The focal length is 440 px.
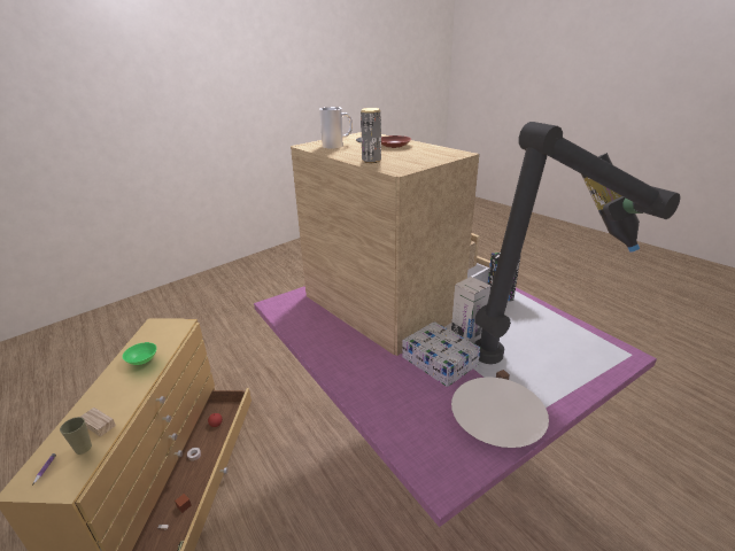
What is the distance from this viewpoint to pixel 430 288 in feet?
4.342

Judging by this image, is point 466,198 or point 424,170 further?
point 466,198

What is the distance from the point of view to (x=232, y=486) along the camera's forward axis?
1.834 metres

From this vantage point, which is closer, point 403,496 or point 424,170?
point 424,170

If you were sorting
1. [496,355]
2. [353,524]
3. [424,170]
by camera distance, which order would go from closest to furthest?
[424,170] < [496,355] < [353,524]

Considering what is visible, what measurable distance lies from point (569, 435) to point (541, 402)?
3.597 feet

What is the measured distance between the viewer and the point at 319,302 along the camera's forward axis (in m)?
1.583

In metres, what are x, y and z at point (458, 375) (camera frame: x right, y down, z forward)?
(0.254, 0.280, 1.232)

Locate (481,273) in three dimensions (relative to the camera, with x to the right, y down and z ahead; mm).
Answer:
(401, -6, 1555)

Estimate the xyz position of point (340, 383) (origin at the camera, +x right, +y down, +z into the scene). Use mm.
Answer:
(-75, 302, 1233)

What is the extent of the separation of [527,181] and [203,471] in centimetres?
172.2

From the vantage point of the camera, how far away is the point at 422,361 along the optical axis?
125.9cm

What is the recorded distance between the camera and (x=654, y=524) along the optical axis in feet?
5.434

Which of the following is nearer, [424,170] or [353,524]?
[424,170]

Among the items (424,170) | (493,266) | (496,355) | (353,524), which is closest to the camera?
(424,170)

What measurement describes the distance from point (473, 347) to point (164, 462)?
1.294 metres

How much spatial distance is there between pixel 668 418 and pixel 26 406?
124.70 inches

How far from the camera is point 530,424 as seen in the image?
1084 mm

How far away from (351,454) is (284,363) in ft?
2.433

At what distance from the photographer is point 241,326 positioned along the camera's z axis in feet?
9.300

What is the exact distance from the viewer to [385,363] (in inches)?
51.40

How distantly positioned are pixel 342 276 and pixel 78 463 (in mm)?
989

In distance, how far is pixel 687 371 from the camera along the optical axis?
7.804 ft
